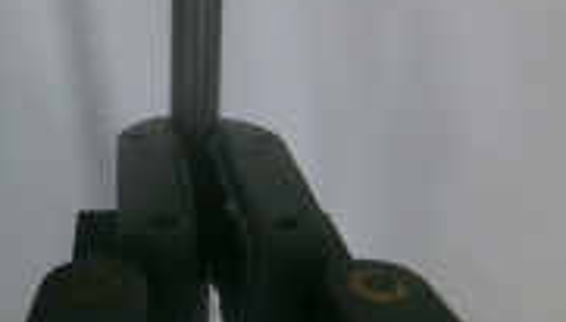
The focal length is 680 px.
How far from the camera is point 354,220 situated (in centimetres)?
19.1

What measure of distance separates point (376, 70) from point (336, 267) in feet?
0.408

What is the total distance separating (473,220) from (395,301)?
0.131 m

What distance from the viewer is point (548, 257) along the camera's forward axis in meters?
0.200

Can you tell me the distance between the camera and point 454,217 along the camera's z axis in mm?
196

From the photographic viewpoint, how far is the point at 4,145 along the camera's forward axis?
0.174 meters

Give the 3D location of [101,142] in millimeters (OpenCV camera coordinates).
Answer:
(-49, -5, 180)

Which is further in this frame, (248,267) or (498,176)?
(498,176)

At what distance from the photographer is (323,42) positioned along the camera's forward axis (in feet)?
0.628

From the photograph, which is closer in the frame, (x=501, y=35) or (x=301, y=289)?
(x=301, y=289)

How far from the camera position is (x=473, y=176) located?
0.198m

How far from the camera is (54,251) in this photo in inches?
6.92

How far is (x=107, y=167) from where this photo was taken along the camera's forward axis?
180 mm

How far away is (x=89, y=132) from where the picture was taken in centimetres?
17.9

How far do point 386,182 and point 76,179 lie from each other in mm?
83

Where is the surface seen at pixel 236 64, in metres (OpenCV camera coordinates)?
(-0.013, -0.027, 0.187)

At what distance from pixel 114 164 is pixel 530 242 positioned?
11.3cm

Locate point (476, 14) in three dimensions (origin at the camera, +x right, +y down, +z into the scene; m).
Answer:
(0.051, -0.040, 0.199)

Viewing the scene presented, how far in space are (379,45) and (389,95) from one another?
1.4 centimetres

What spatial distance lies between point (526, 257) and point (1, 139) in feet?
0.474
